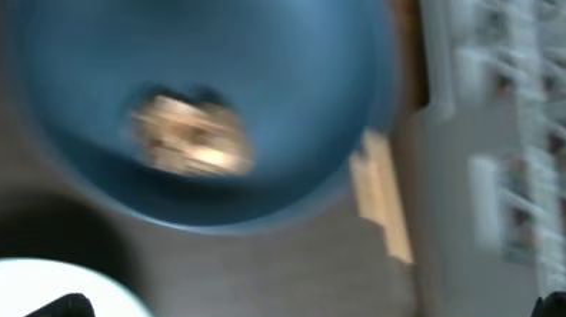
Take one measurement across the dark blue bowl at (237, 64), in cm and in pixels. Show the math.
True size ≈ 19.9 cm
Edge pixels: (15, 64), (395, 64)
Size in pixels = 395 - 15 = 380 px
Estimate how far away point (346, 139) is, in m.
0.280
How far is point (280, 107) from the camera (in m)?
0.298
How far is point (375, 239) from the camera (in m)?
0.318
